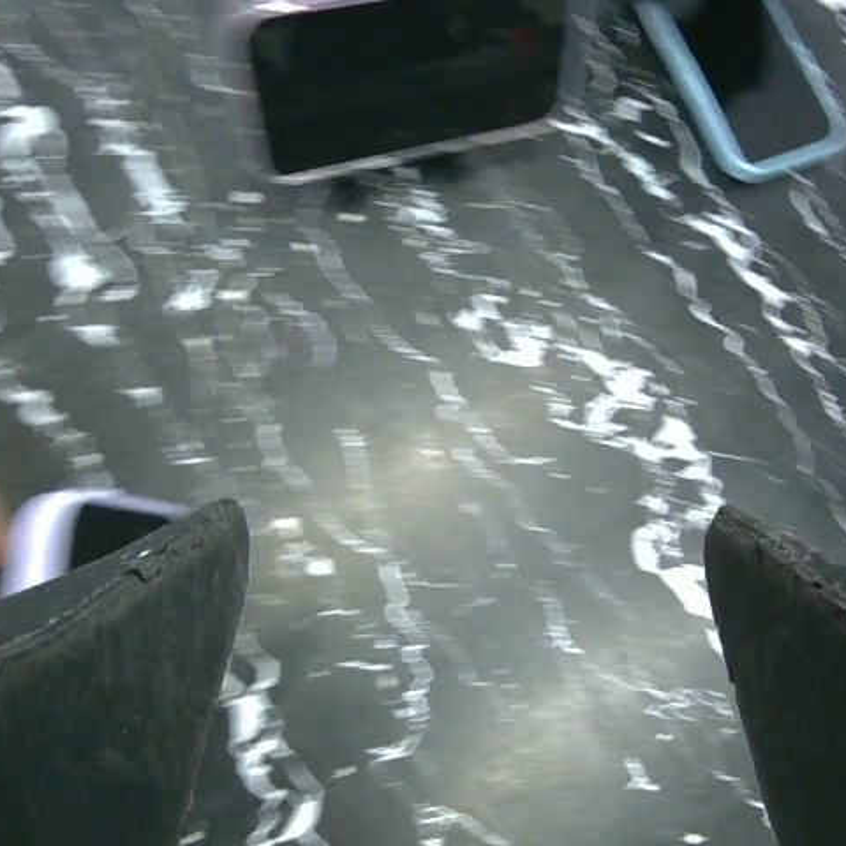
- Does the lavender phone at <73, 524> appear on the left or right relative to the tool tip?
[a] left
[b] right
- a
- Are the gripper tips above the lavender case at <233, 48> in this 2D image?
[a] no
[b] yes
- a
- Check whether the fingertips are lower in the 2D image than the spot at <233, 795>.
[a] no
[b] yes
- a
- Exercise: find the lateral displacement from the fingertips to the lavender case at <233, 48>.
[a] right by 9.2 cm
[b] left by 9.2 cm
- b
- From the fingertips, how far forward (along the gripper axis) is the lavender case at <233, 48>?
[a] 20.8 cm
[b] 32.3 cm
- a
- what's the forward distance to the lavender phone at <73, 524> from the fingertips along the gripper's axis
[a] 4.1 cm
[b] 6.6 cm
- a
